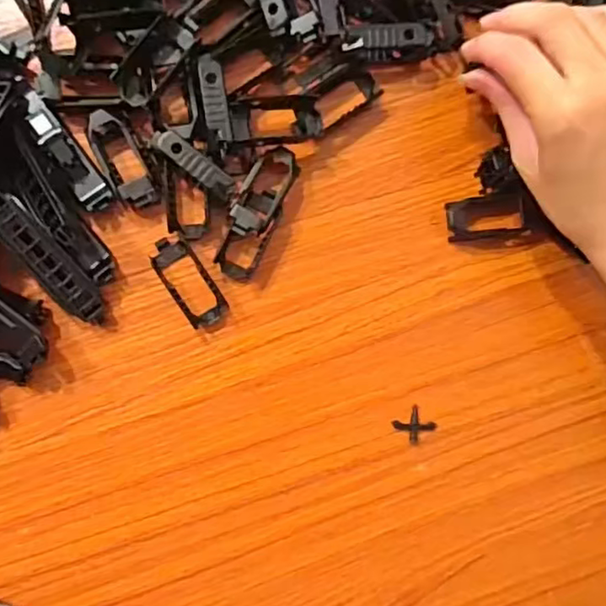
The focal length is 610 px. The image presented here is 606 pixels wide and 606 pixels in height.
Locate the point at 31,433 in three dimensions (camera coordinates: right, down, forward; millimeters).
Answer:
(-141, 68, 307)

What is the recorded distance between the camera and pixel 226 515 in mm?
318

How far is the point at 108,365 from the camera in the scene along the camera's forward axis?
1.029ft

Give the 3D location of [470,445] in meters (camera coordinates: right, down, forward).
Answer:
(0.093, 0.079, 0.335)

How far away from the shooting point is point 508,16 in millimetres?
297

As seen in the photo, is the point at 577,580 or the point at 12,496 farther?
the point at 577,580

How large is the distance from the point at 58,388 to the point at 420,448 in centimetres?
19.6

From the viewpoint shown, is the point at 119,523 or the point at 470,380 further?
the point at 470,380

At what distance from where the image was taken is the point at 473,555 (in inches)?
13.05

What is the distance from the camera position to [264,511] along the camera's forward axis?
1.054 ft

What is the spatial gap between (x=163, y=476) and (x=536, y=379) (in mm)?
213

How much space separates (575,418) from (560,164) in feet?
0.485

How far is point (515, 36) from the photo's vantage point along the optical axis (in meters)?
0.286

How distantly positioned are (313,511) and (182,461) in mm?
76

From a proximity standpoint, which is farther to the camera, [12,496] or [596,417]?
[596,417]

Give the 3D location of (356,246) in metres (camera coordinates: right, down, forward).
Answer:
(0.029, -0.031, 0.336)

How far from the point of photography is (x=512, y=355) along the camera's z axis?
343 mm

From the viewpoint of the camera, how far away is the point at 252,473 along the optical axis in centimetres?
32.1

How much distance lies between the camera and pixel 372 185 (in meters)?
0.339

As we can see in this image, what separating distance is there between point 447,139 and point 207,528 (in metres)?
0.250

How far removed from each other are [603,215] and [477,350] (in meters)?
0.098
